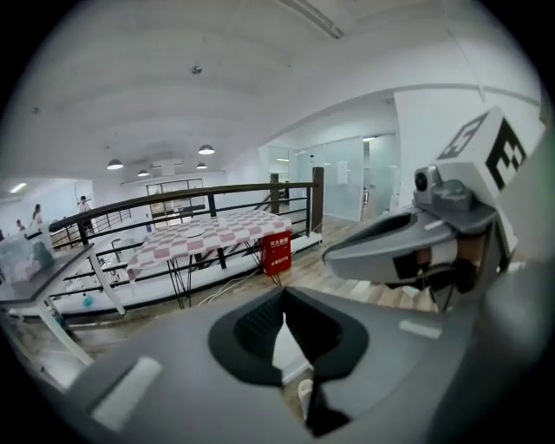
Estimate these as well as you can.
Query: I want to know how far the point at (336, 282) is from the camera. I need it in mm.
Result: About 1263 millimeters.
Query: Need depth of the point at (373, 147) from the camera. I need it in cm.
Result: About 265.8 centimeters.
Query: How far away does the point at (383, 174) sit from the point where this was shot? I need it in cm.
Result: About 264.0 centimeters.
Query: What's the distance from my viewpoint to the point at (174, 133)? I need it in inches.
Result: About 127.3 inches.
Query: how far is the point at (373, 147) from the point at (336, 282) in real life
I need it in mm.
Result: About 3384 millimeters.
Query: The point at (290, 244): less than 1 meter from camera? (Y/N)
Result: N.
